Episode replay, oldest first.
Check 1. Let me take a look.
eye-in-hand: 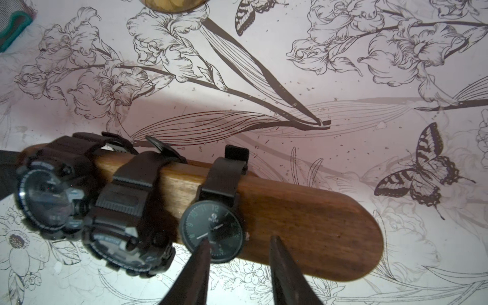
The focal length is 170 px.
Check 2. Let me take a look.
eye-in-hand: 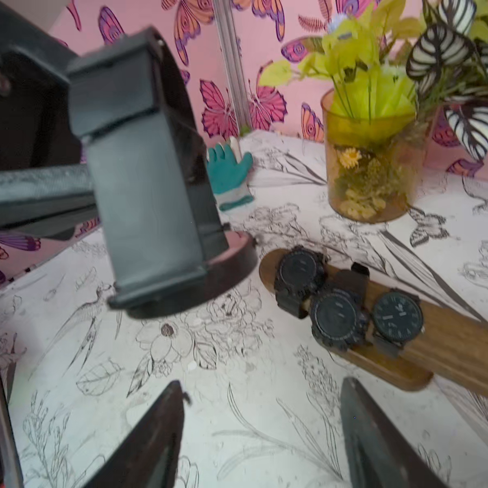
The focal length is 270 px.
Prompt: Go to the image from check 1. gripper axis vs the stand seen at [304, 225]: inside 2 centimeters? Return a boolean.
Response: False

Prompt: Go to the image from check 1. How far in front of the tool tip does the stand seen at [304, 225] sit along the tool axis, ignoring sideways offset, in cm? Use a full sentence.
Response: The forward offset of the stand seen at [304, 225] from the gripper's fingertips along the tool axis is 1.0 centimeters.

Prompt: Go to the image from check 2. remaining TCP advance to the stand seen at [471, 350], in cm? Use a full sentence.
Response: The axial distance from the jaws to the stand seen at [471, 350] is 9.4 centimeters.

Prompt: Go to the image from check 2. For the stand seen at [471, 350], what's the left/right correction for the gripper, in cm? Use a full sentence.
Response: Relative to the jaws, the side-to-side position of the stand seen at [471, 350] is 16.2 centimeters to the right.

